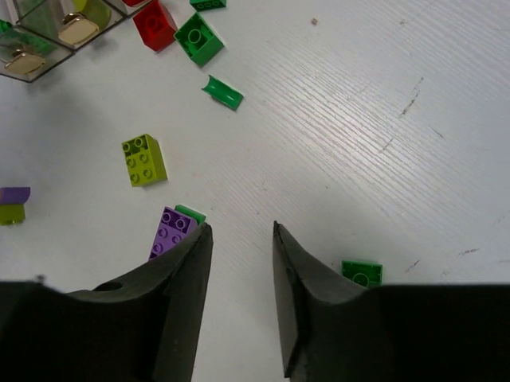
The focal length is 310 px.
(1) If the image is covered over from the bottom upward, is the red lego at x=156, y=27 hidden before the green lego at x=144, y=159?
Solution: no
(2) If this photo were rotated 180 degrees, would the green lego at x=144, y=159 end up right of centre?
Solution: yes
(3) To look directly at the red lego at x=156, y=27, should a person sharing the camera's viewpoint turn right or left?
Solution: left
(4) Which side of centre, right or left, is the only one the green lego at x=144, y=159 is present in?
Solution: left
